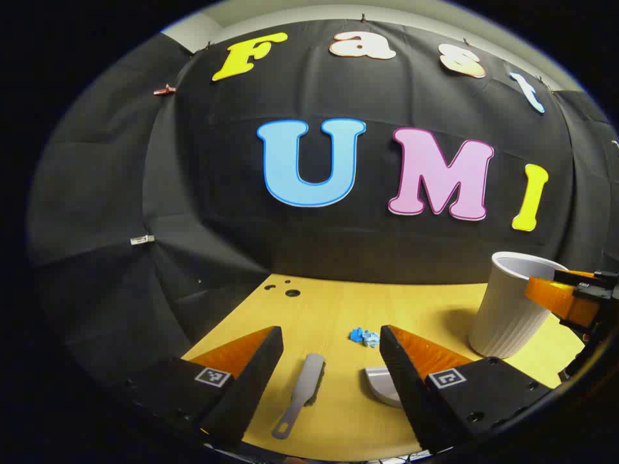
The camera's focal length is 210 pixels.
Quick check: how far is pixel (485, 318) from pixel (414, 323)? Give it in inches. Just the number. 8.9
In this photo, does pixel (211, 280) lie less than 20 inches from the point the shot was taken from? No.
Estimate how far from the lens the wooden desktop at (333, 315) is. Give it in inches. Just the number. 22.3
